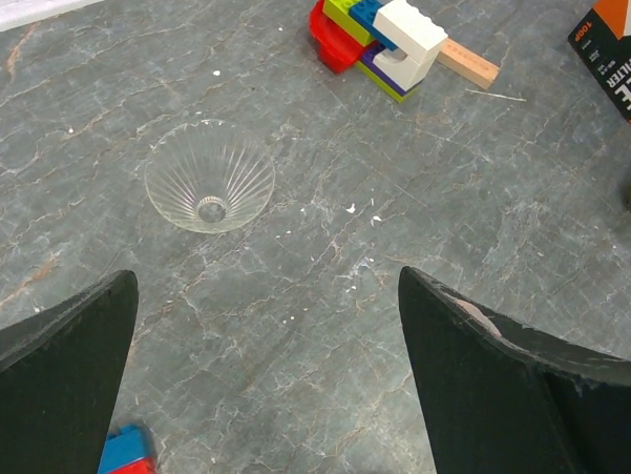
Question: How far forward along the tool axis does the white block at (407, 27) sit relative to the gripper's fingertips in cm? Return JSON.
Answer: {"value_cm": 32.9}

Question: The white block at (407, 27), left or right of the fingertips, and how much in cm? Return JSON. Use signs: + is left.
Answer: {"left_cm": -13.2}

